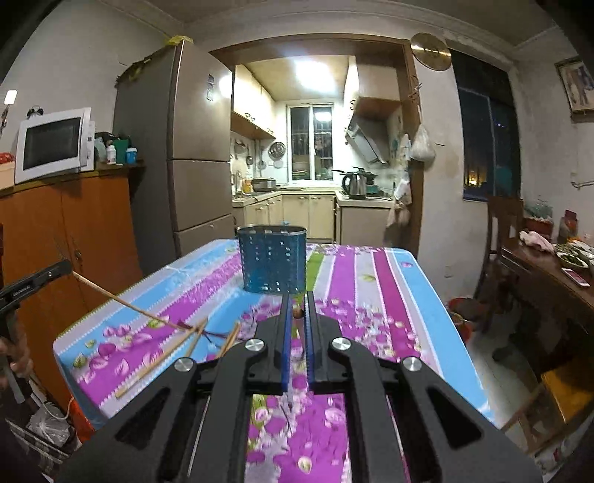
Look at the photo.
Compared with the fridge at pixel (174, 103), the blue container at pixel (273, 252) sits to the right in the photo.
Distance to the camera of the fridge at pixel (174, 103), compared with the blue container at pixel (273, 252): farther.
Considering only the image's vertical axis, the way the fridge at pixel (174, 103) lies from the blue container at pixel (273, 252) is up.
